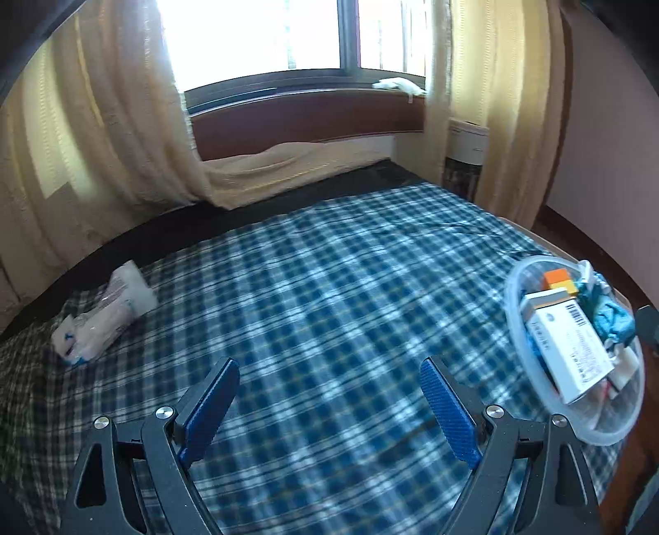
Query: Which has the larger depth value, the blue plaid bed at x=321, y=296 or pixel x=268, y=462?
Result: the blue plaid bed at x=321, y=296
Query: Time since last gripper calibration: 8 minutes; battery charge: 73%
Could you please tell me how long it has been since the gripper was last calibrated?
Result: It has been 8 minutes since the gripper was last calibrated.
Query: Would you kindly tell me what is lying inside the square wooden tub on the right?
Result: The tub is round and plastic, holding a box and assorted items.
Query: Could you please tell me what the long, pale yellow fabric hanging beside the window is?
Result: It is a curtain.
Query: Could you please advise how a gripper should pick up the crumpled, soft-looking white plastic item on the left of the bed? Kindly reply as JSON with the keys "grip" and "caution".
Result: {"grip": "Close the fingers gently around the middle of the item", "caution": "Avoid squeezing hard, as the plastic may tear or slip"}
